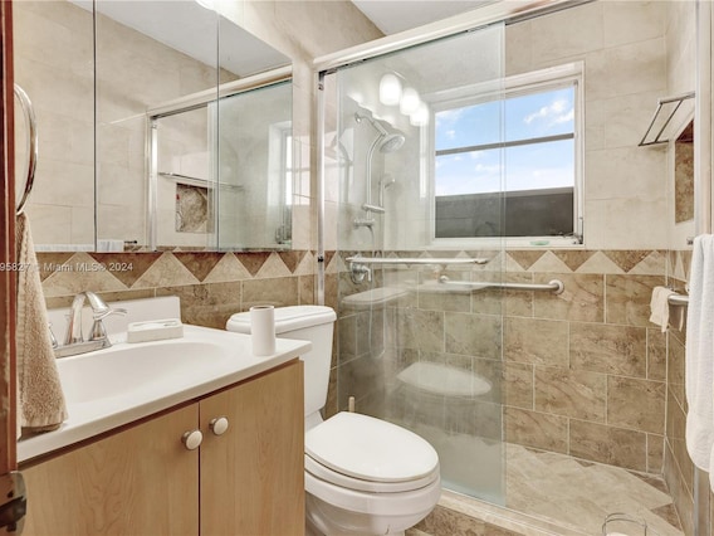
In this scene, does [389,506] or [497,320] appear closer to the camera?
[389,506]

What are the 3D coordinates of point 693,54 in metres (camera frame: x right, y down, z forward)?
(1.09, -0.69, 1.21)

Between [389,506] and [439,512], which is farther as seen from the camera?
[439,512]

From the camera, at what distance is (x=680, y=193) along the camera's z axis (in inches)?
60.6

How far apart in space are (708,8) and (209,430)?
1741 millimetres

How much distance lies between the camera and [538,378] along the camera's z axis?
1997 mm

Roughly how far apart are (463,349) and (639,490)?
3.39 ft

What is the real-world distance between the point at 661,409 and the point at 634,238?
2.64 ft

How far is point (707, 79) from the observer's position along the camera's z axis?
1103 millimetres

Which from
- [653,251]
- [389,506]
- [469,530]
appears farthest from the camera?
[653,251]

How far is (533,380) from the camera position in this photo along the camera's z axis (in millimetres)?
2007

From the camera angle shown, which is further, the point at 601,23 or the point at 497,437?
the point at 601,23

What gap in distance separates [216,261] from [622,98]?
196 cm

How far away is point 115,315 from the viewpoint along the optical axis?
110 cm

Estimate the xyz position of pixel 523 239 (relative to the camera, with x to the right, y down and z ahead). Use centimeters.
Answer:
(92, -16, 210)

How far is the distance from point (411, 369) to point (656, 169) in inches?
57.2

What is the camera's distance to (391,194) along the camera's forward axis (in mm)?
1723

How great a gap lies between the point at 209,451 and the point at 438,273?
1110 mm

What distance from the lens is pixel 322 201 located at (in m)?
1.88

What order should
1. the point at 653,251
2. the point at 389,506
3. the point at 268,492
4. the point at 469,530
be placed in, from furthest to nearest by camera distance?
the point at 653,251, the point at 469,530, the point at 389,506, the point at 268,492

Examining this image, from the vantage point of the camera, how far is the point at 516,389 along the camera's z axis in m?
2.06

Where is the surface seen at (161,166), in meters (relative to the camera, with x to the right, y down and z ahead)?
(-0.60, -0.31, 1.22)

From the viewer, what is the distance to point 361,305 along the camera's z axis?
1873 mm
